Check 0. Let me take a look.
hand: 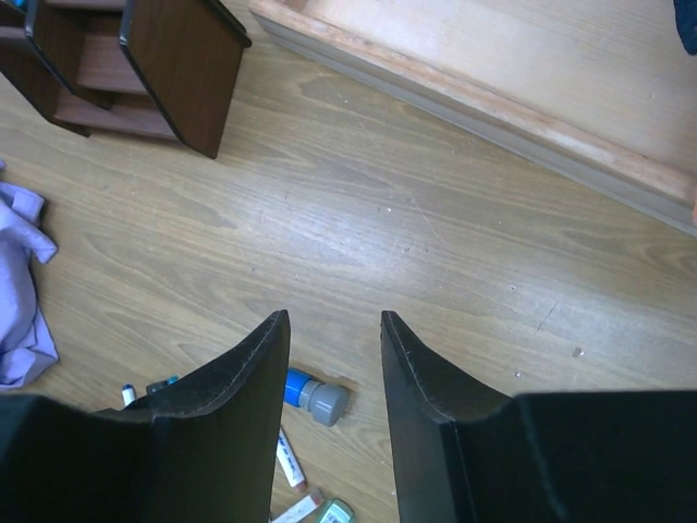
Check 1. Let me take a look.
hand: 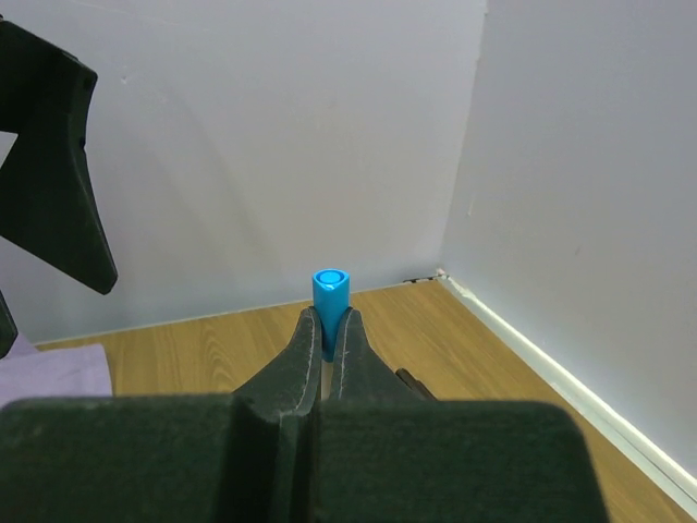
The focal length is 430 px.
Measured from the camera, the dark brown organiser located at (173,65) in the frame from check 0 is 0.36 m away.
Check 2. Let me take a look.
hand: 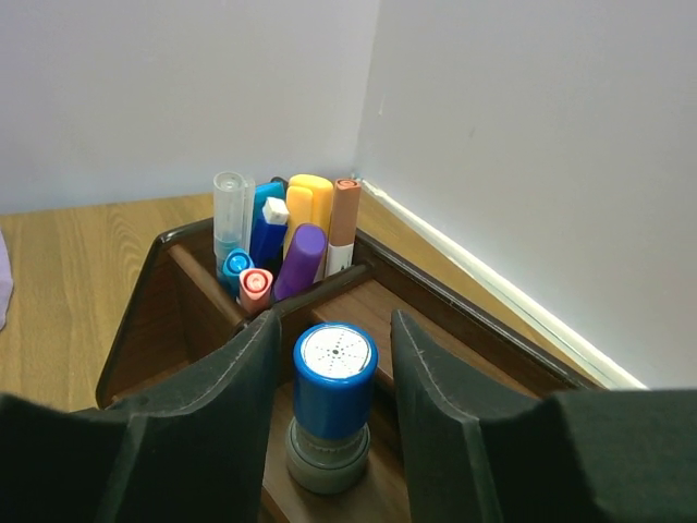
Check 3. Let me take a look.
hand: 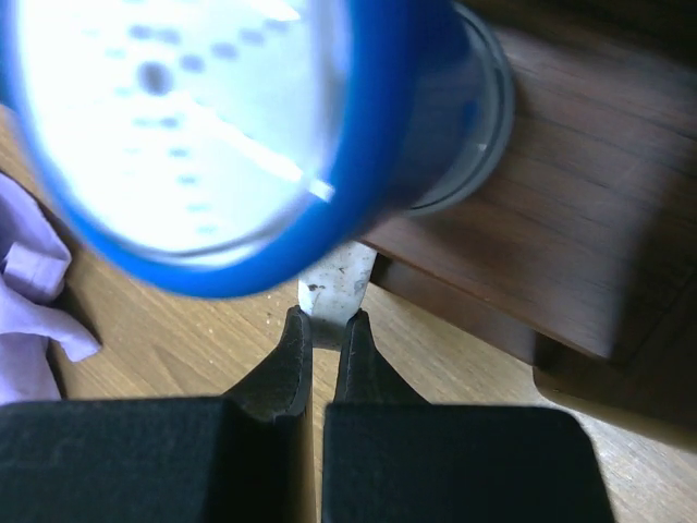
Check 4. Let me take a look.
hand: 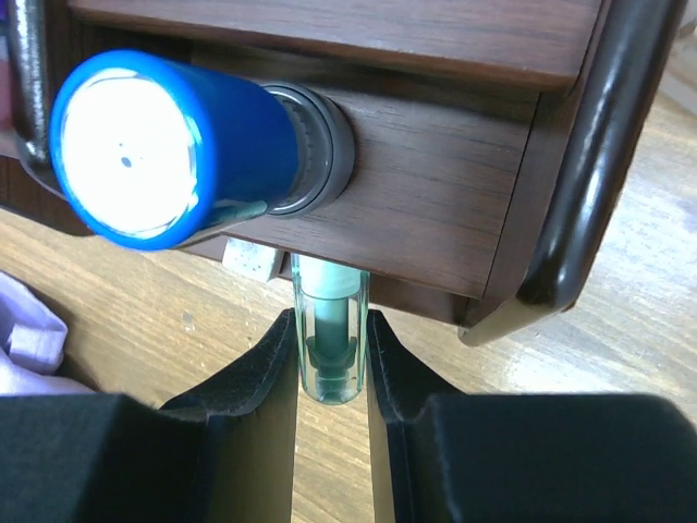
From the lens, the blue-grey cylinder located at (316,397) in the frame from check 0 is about 0.35 m away.
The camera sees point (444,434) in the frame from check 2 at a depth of 0.06 m.
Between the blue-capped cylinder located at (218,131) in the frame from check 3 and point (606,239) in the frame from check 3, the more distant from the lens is point (606,239) in the frame from check 3.
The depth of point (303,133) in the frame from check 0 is 0.41 m.
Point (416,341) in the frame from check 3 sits 0.18 m from the camera.
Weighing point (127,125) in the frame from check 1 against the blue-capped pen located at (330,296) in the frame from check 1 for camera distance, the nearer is the blue-capped pen located at (330,296) in the frame from check 1.
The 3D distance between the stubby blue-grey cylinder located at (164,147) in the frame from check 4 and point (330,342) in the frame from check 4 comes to 0.08 m.
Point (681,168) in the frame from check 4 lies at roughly 0.17 m from the camera.
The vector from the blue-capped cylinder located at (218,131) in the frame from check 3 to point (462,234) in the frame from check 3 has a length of 0.05 m.
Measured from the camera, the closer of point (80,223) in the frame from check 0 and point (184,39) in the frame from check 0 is point (184,39) in the frame from check 0.
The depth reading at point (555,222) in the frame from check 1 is 0.47 m.
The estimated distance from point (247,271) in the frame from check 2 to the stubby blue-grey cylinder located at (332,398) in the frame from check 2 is 0.06 m.
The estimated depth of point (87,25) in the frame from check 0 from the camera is 0.38 m.
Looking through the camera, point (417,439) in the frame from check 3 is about 0.03 m away.
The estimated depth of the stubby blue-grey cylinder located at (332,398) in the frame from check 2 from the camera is 0.13 m.
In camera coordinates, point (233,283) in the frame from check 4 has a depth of 0.23 m.
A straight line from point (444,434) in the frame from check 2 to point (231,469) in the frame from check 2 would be 0.05 m long.
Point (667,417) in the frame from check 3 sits 0.06 m from the camera.
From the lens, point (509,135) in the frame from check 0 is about 0.33 m away.
